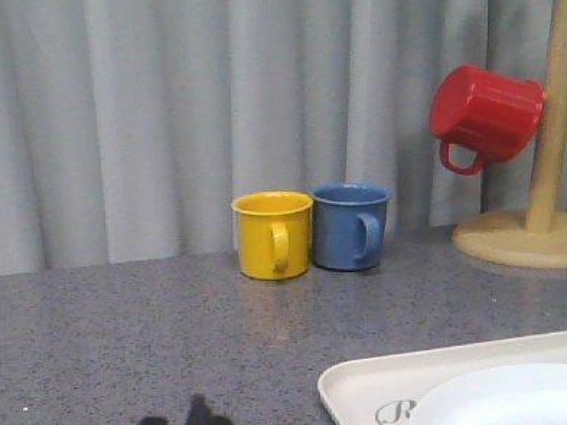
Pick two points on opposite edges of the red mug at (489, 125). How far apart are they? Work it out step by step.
Real size ≈ 9.0 cm
Opposite edges: (432, 110), (531, 136)
Size in pixels = √((531 − 432)² + (136 − 110)²) = 102 px
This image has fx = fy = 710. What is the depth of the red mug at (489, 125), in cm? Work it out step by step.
Depth = focal length × real size / size in pixels = 710 × 9.0 / 102 = 62.6 cm
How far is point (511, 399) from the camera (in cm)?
43.6
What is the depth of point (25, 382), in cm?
51.9
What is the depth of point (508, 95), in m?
0.616
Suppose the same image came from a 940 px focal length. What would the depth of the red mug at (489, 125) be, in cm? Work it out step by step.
Depth = focal length × real size / size in pixels = 940 × 9.0 / 102 = 82.9 cm
